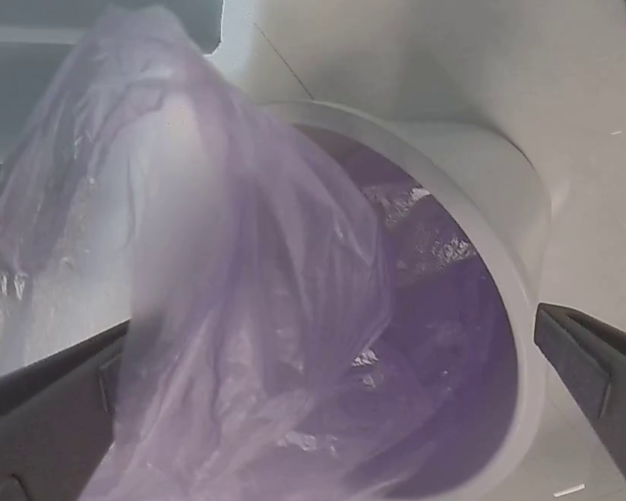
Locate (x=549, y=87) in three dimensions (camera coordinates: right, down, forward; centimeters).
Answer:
(20.2, -12.8, 27.5)

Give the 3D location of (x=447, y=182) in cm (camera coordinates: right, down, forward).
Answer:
(4.6, -2.2, 13.0)

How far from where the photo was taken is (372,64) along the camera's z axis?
1.212 feet

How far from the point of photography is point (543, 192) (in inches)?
11.85

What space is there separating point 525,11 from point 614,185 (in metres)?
0.170

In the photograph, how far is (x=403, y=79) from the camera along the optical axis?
13.98 inches

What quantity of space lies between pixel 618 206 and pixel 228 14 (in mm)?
522

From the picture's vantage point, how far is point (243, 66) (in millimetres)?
483

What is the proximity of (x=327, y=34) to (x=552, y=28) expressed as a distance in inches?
9.49

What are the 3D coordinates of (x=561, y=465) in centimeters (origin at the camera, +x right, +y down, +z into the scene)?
(26.8, 26.4, 38.9)

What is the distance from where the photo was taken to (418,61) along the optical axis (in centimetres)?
33.8

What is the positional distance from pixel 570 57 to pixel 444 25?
121mm

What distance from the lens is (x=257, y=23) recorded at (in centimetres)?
44.5

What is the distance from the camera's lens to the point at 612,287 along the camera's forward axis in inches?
11.87

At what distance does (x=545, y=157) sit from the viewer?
0.299m

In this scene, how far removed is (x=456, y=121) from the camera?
0.337m
